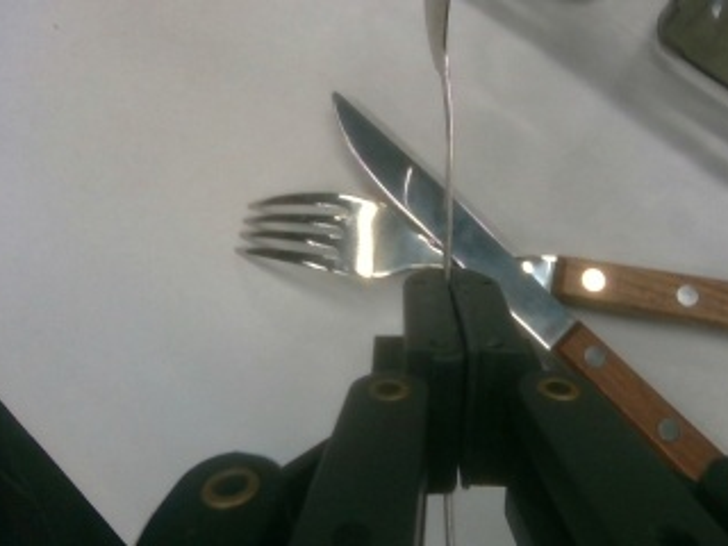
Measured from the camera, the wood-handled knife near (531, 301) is 14 cm away.
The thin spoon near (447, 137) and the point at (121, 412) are 14 cm apart.
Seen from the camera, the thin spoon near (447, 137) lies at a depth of 17 cm.
